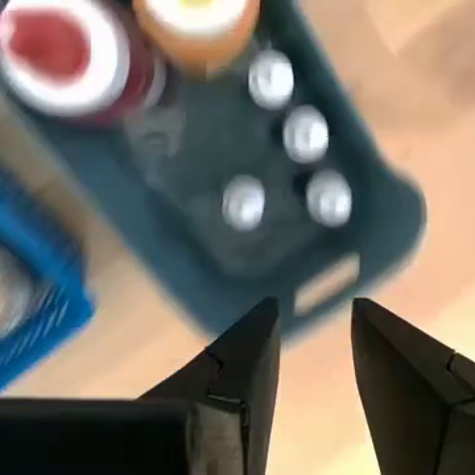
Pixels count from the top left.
<question>If this photo is mirrored horizontally, which side of the red-lidded jar at pixel column 81, row 66 will the orange bottle at pixel column 198, row 31 be on, left or right?</question>
<answer>left</answer>
<question>To push the red-lidded jar at pixel column 81, row 66 toward the orange bottle at pixel column 198, row 31, which side of the red-lidded jar at pixel column 81, row 66 does my hand go on, left or right, from the camera's view?</question>
<answer>left</answer>
